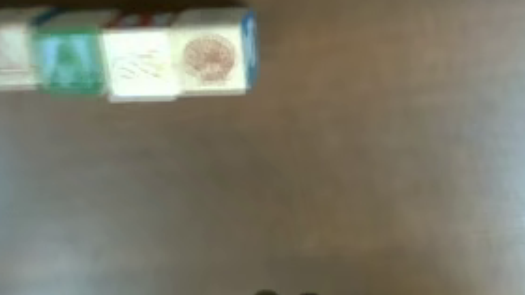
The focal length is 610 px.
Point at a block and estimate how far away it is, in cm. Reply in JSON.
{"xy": [68, 36], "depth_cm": 25.9}
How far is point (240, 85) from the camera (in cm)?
26.0
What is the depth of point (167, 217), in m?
0.326
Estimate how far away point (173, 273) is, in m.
0.340
